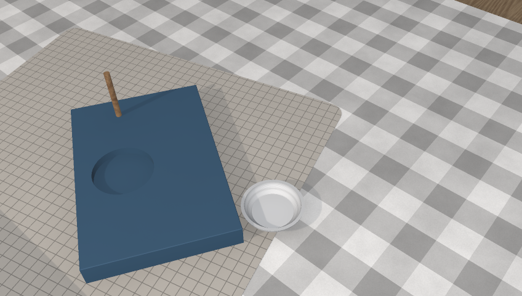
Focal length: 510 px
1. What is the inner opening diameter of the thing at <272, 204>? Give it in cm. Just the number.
4.6
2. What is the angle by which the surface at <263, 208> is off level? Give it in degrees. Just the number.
0
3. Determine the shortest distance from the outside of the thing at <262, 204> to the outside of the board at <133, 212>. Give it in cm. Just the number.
0.4
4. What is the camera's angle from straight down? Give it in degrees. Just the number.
43
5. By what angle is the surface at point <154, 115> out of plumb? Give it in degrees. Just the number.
90
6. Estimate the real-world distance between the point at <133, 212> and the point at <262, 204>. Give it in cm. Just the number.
10.2
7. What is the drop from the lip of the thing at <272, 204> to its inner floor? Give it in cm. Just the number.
0.8
